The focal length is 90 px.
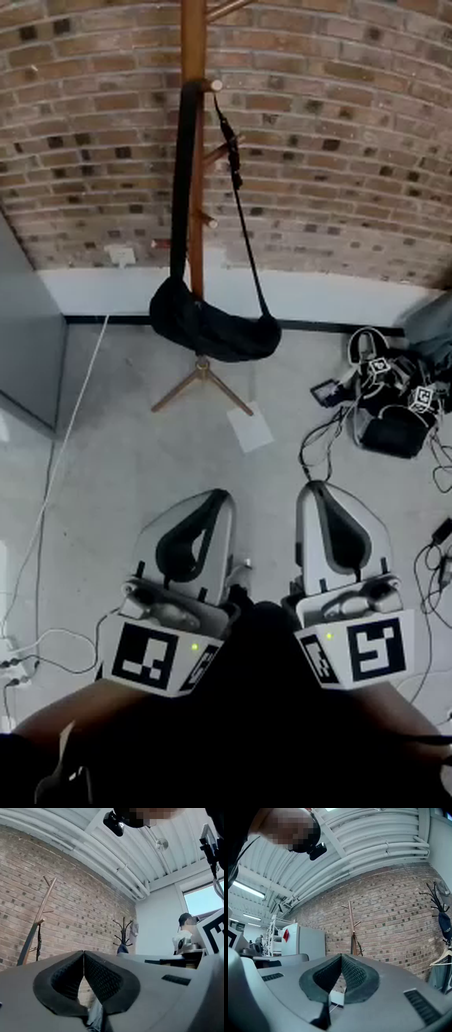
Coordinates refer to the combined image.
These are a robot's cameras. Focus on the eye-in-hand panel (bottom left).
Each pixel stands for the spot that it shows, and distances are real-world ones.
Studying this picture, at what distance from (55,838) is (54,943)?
1386 millimetres

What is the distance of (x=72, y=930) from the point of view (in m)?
0.94

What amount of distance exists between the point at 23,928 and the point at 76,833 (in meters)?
1.30

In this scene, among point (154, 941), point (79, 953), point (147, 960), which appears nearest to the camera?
point (79, 953)

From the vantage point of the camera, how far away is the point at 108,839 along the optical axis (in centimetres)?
116.7

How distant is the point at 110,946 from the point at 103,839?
1.79 metres

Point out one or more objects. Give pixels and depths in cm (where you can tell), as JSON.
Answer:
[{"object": "strap", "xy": [29, 942]}, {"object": "rack", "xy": [46, 900], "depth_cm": 47.1}]

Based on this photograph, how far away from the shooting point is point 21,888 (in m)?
0.52

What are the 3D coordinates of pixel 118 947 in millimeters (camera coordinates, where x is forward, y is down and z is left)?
(1549, 475, -115)

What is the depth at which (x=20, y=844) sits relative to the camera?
0.45 metres

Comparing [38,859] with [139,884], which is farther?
[139,884]

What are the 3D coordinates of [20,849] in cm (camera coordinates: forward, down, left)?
(46.1, -85.6, 104.3)

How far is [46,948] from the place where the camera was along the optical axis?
0.69 metres

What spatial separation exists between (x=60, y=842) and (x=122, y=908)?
1.61 meters

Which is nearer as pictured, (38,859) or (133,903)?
(38,859)

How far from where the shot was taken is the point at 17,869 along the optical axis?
1.558ft

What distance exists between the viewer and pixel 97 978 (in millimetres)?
86

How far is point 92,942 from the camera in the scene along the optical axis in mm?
1137
